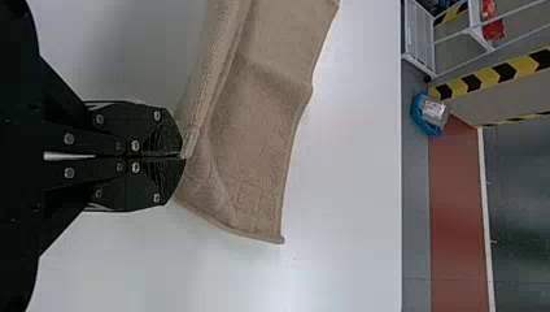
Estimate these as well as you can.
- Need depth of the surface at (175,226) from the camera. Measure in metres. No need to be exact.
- about 0.28 metres
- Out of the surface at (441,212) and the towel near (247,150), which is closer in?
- the towel near (247,150)
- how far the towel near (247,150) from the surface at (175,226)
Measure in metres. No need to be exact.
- about 0.11 metres
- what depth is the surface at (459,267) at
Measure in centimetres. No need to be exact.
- about 208 centimetres
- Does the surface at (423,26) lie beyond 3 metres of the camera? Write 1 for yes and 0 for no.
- 0
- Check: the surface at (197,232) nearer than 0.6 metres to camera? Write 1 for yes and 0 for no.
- 1
